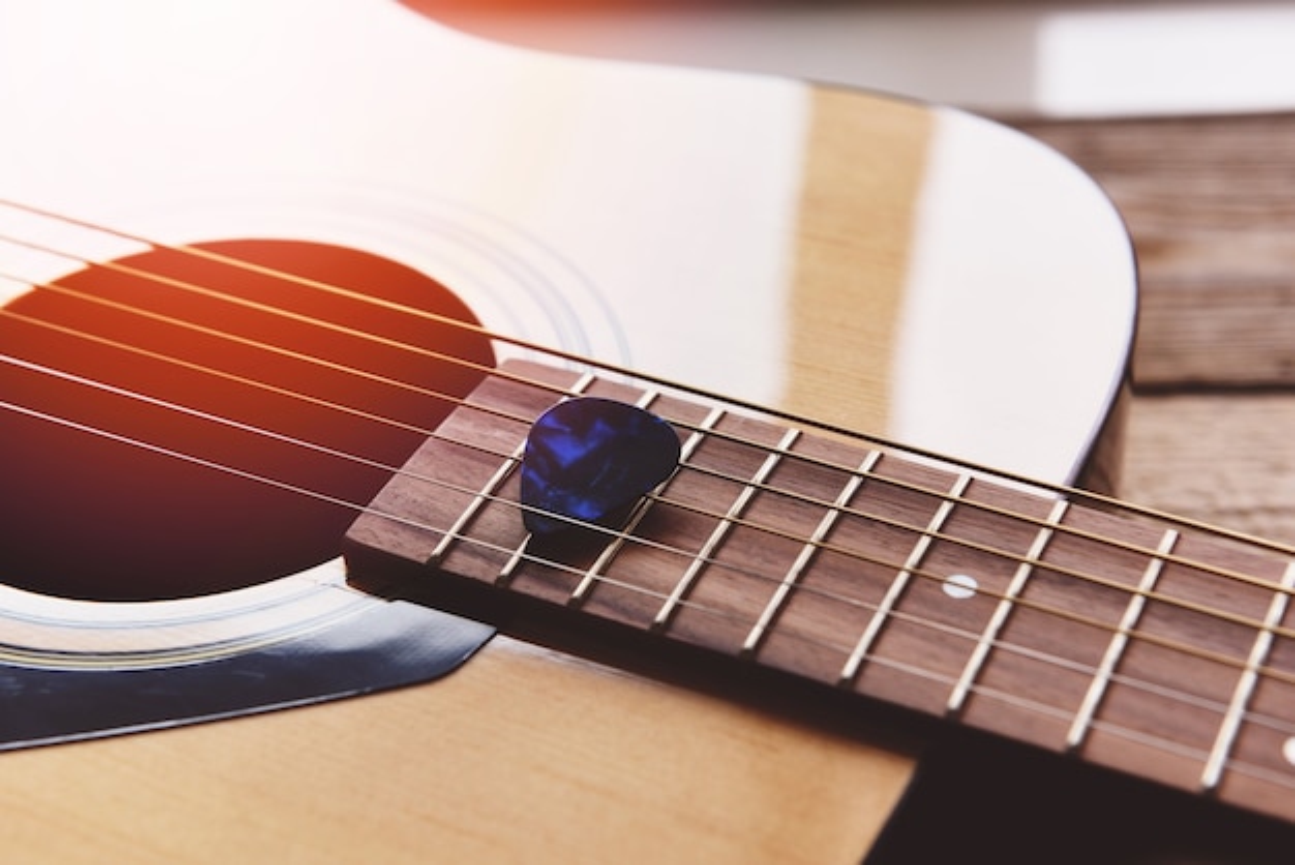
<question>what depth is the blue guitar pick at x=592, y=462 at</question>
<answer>39.3 cm</answer>
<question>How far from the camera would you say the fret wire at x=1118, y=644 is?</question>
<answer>35.6 cm</answer>
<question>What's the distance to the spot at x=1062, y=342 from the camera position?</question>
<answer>44.1 cm</answer>
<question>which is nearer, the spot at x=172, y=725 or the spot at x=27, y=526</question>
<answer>the spot at x=172, y=725</answer>
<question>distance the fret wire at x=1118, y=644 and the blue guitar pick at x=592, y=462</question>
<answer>9.6 cm</answer>
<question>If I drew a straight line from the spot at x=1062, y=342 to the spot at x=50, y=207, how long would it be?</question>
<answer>22.4 cm</answer>
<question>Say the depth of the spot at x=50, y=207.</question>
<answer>50.0 cm</answer>
